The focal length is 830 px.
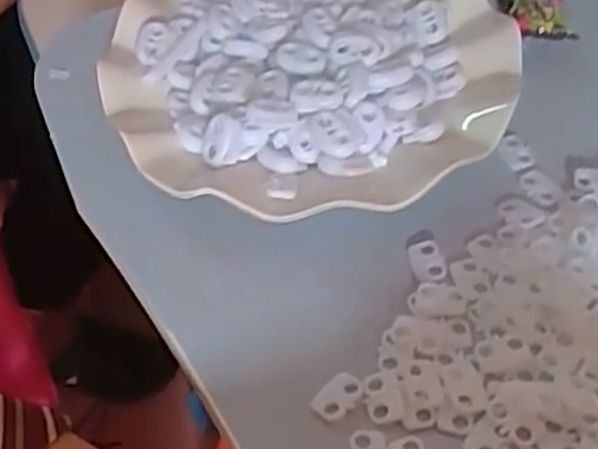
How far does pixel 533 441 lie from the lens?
0.27 m

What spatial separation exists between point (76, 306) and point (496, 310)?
2.420ft

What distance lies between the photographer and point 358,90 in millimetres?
336

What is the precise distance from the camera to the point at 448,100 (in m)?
0.35

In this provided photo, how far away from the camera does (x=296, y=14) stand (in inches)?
14.55

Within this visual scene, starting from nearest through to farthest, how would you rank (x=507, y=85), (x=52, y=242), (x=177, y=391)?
(x=507, y=85)
(x=52, y=242)
(x=177, y=391)

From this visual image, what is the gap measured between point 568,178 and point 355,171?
0.09m

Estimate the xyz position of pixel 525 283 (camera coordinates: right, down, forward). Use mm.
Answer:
(82, 21, 303)

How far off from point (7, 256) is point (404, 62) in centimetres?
66.8

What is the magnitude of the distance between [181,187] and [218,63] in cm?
7.4

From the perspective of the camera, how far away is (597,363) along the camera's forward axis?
280mm

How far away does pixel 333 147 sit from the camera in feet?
1.06

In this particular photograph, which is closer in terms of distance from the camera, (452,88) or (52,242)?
(452,88)

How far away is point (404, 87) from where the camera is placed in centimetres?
34.5

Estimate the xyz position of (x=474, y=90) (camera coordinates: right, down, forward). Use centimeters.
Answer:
(7.4, -5.7, 35.1)

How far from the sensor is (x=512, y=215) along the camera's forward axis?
32.6cm

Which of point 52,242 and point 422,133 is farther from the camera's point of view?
point 52,242

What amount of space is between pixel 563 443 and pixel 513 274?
6.5cm

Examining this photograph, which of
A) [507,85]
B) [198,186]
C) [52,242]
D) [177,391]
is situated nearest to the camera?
[198,186]

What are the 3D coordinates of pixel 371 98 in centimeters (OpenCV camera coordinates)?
(3.0, -5.1, 33.7)

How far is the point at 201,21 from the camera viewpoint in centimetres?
37.5

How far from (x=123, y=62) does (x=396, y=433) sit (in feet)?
0.67

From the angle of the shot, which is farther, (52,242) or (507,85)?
(52,242)
